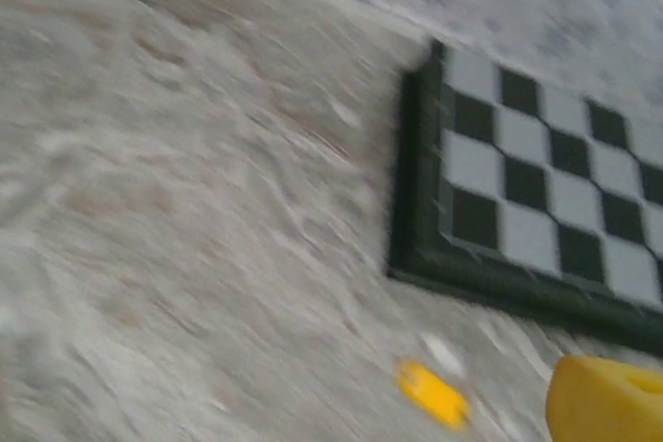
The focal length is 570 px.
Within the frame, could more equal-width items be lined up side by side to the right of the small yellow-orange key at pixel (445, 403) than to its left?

no

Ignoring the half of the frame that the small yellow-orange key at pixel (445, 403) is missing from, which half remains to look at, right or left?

right

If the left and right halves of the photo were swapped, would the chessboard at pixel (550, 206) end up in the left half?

yes

